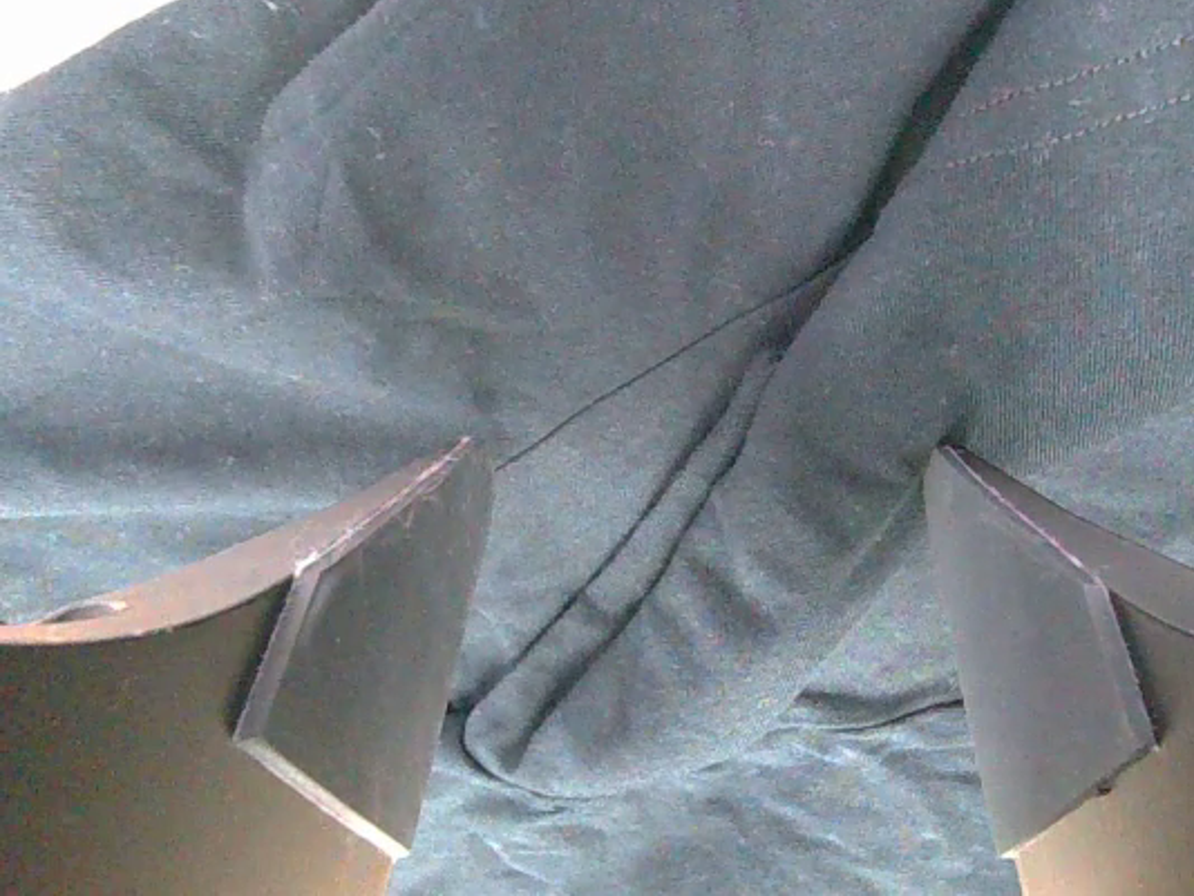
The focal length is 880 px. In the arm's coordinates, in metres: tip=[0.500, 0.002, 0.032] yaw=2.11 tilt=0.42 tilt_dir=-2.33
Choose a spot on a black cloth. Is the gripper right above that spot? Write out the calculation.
Black cloth: at (752, 168)
Where the gripper would land: (710, 430)
Offset right in the image ~ 0.007 m
Offset up in the image ~ 0.048 m
Image right, in the arm's axes = (cos(yaw), sin(yaw)) = (cos(2.11), sin(2.11)) = (-0.513, 0.858)
Image up, in the arm's axes = (-sin(yaw), cos(yaw)) = (-0.858, -0.513)
Move = offset right * image right + offset up * image up = 0.007 * (-0.513, 0.858) + 0.048 * (-0.858, -0.513) = (-0.045, -0.019) m
New position = tip + move = (0.500, 0.002) + (-0.045, -0.019) = (0.455, -0.017) m
Distance to move = sqrt((-0.045)**2 + (-0.019)**2) = 0.049 m
Lined up (within 0.02 m)? 0.049 >= 0.02, so no
